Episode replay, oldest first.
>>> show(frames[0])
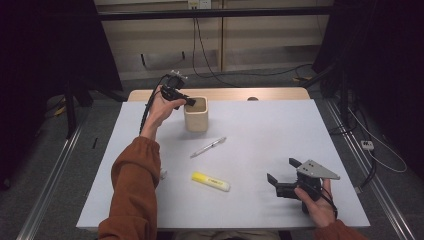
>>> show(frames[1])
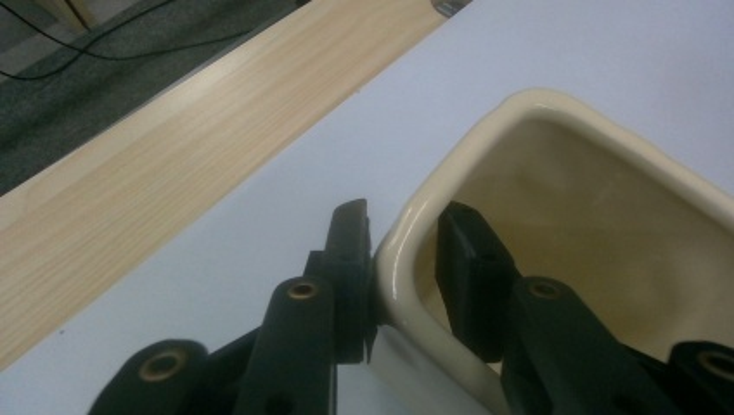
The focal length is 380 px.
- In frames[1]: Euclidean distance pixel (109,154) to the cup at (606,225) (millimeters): 264
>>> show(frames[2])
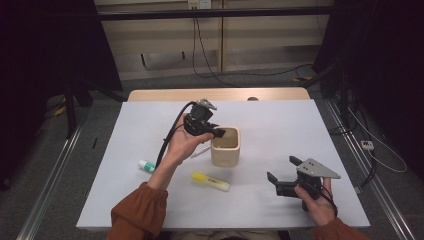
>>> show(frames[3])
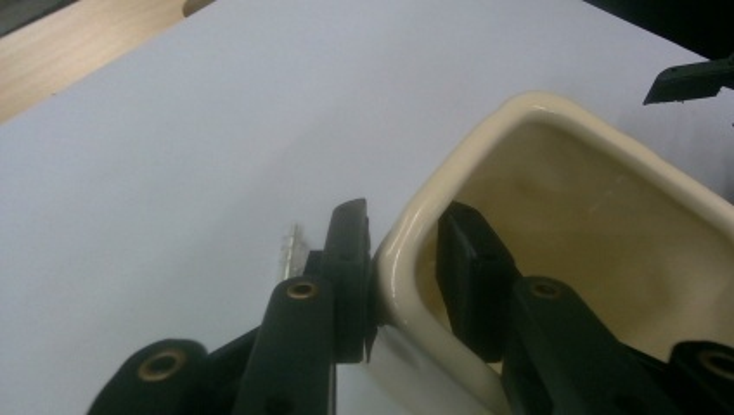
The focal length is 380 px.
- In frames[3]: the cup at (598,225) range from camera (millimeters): 106
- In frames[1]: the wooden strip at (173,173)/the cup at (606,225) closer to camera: cup
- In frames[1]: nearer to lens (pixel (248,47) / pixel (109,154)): pixel (109,154)
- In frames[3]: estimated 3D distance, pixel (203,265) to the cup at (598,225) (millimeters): 197
